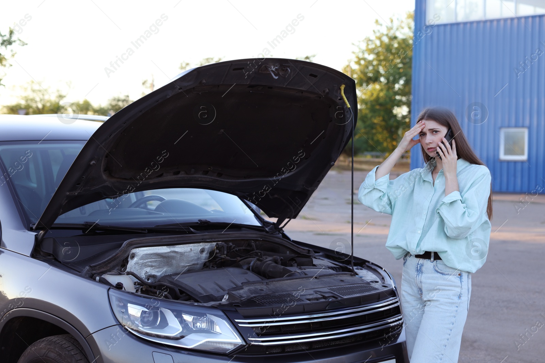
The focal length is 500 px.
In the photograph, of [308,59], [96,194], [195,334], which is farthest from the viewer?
[308,59]

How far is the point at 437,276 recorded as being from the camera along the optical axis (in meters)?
2.46

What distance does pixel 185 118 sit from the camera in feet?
9.93

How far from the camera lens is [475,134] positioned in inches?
714

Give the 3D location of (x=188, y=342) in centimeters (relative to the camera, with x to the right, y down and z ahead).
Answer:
(-37, 72, 220)

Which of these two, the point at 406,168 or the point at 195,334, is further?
the point at 406,168

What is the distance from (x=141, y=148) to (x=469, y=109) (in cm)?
300

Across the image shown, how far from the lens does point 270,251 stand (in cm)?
354

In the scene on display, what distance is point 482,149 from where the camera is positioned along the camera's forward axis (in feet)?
59.5

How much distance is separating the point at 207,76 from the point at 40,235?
1.25 m

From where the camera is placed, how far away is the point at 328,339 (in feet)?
7.98

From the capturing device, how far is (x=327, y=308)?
2504 mm

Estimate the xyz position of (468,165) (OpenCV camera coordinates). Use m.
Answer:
(1.00, -0.08, 2.53)

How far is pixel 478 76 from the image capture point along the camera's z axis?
17.4 metres

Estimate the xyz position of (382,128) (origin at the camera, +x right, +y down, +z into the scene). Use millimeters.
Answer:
(7425, -3569, 33500)

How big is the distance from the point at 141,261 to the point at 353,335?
1.29 m

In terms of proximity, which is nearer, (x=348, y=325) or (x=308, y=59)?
(x=348, y=325)

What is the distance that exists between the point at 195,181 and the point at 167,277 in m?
0.99

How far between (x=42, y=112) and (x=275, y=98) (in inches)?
980

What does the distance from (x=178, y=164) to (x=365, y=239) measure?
6650mm

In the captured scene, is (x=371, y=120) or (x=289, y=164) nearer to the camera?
(x=289, y=164)

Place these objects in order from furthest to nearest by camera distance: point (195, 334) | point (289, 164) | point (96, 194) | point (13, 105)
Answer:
point (13, 105)
point (289, 164)
point (96, 194)
point (195, 334)

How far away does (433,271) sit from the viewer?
8.14ft
